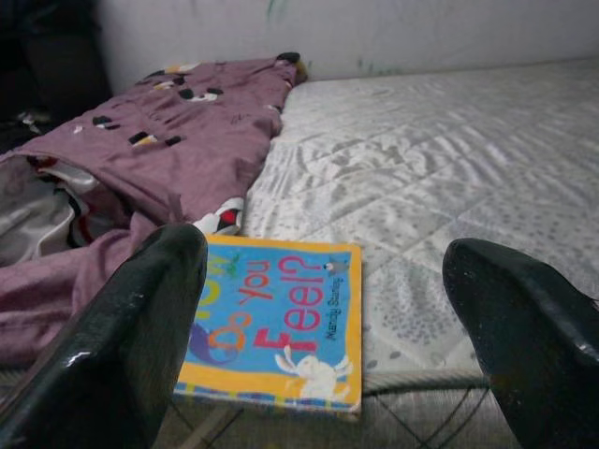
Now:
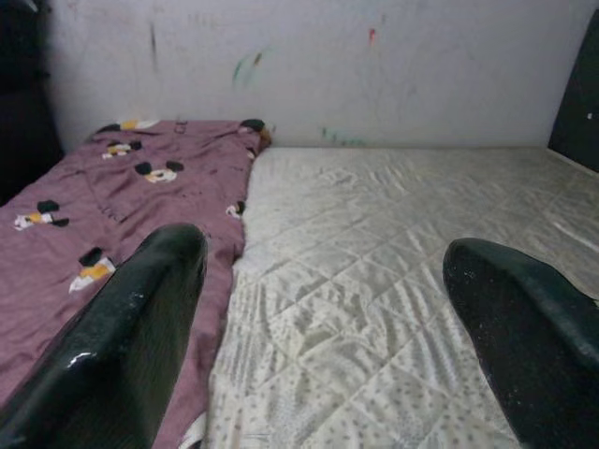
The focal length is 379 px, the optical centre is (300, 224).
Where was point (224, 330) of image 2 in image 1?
[261, 170]
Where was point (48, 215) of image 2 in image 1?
[101, 125]
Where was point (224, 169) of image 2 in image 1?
[261, 91]
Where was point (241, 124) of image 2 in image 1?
[277, 58]
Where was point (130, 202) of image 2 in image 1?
[174, 111]
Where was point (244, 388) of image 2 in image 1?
[281, 195]
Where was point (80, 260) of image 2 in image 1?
[130, 139]
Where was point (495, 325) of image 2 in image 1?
on the gripper
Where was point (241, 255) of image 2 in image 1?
[277, 135]
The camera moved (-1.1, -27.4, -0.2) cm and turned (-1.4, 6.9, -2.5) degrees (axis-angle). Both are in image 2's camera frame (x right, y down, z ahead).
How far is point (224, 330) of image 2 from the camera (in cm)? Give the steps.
Match in image 1: (261, 170)
Lens distortion: small
Without the rotation = (261, 170) rotated by (1.4, -6.9, 2.5) degrees = (217, 157)
Parallax in y = 157 - 330 = -173 px
Pixels from centre = 157 - 224 = -67 px
Depth = (focal length * move down - pixels from centre * move ahead) / parallax = (379 * (-27.4) - (-67) * (-0.2)) / (-173) = (-10384.6 - 13.4) / (-173) = -10398 / (-173) = 60.1 cm
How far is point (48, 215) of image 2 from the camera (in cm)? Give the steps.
Match in image 1: (101, 125)
Lens distortion: small
Without the rotation = (101, 125) rotated by (1.4, -6.9, 2.5) degrees = (42, 97)
Parallax in y = 97 - 215 = -118 px
Pixels from centre = 97 - 224 = -127 px
Depth = (focal length * move down - pixels from centre * move ahead) / parallax = (379 * (-27.4) - (-127) * (-0.2)) / (-118) = (-10384.6 - 25.4) / (-118) = -10410 / (-118) = 88.2 cm
